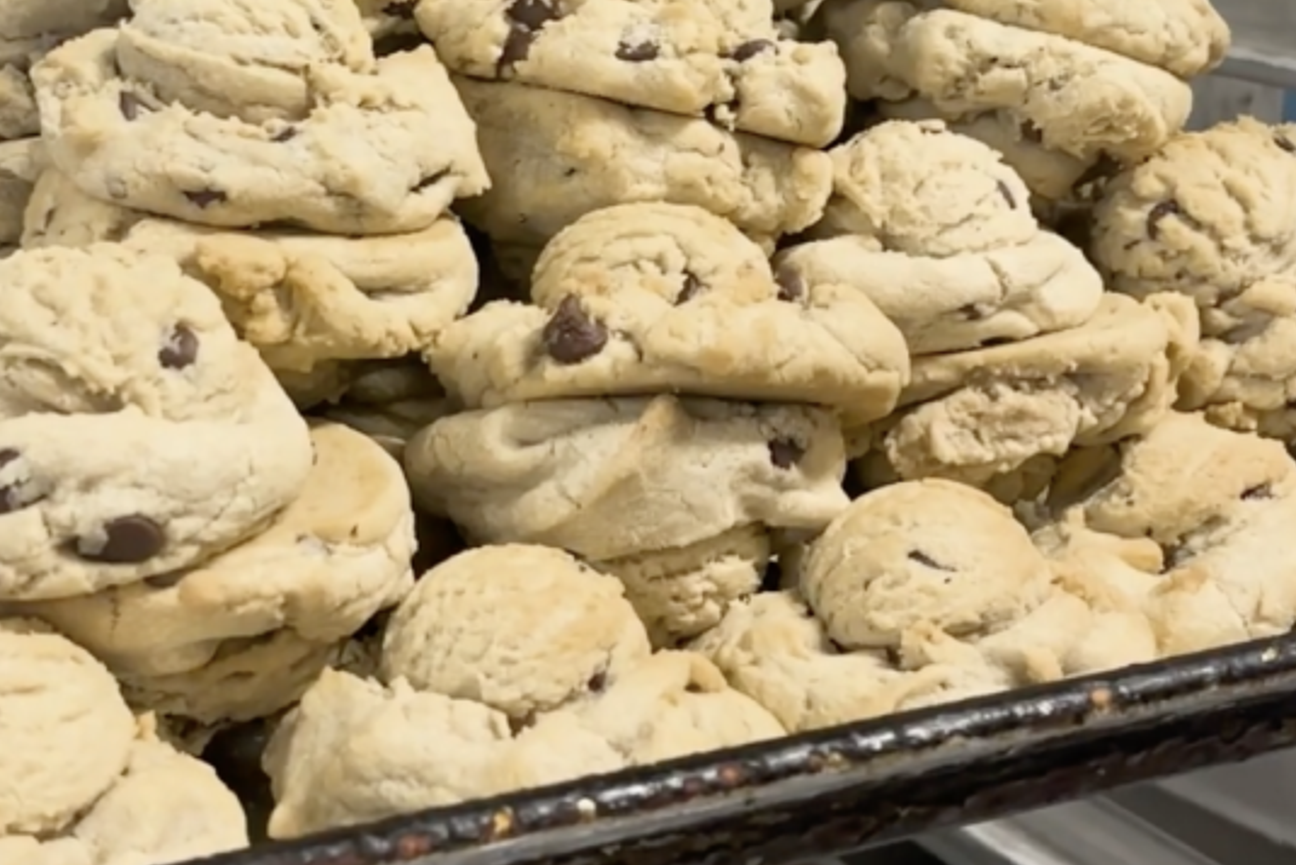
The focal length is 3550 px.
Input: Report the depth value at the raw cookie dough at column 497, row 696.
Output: approximately 71.1 cm
